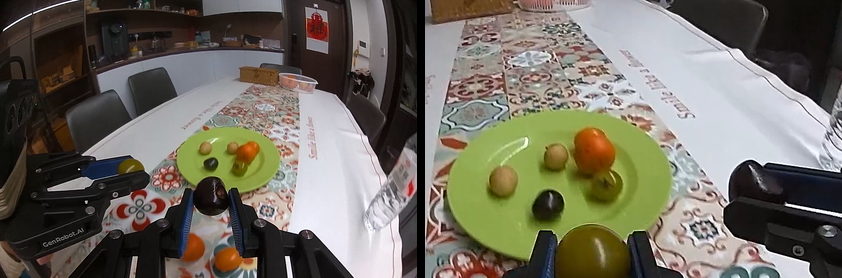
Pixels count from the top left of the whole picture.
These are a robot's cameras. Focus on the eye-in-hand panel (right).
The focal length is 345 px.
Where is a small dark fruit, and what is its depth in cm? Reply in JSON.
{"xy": [547, 205], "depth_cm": 28.5}
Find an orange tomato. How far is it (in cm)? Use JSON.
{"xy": [595, 149], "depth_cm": 32.1}
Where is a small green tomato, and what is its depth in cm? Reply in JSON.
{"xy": [607, 186], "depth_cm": 30.3}
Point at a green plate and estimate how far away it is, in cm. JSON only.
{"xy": [484, 216], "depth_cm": 28.8}
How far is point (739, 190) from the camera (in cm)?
13.6
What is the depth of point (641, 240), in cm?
11.2
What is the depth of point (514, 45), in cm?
68.5
